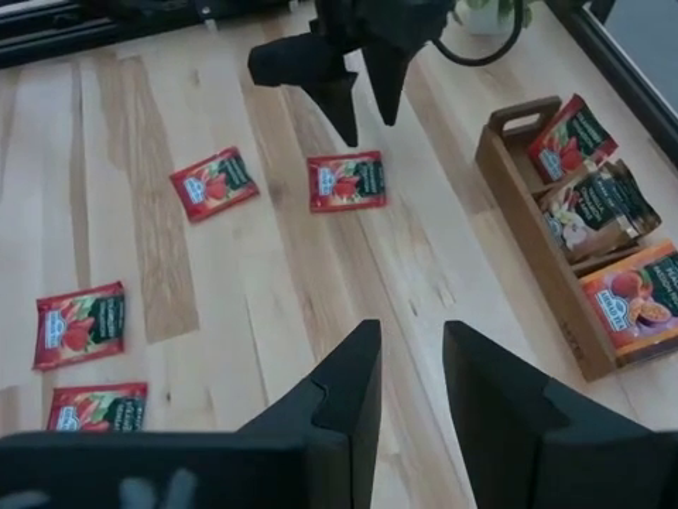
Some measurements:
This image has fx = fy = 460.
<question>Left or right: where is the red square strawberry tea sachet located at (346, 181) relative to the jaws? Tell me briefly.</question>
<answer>The red square strawberry tea sachet located at (346, 181)? left.</answer>
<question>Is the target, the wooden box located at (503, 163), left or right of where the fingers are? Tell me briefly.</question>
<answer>Easy: right.</answer>
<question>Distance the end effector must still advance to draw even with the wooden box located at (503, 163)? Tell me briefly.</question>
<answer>Looks like 323 millimetres.</answer>
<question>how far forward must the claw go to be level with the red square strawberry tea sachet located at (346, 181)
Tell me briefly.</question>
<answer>About 362 millimetres.</answer>
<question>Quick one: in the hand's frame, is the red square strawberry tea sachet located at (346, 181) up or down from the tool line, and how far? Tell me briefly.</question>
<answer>The gripper should go 35 millimetres down.</answer>
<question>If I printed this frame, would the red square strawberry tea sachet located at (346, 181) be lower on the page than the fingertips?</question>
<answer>No.</answer>
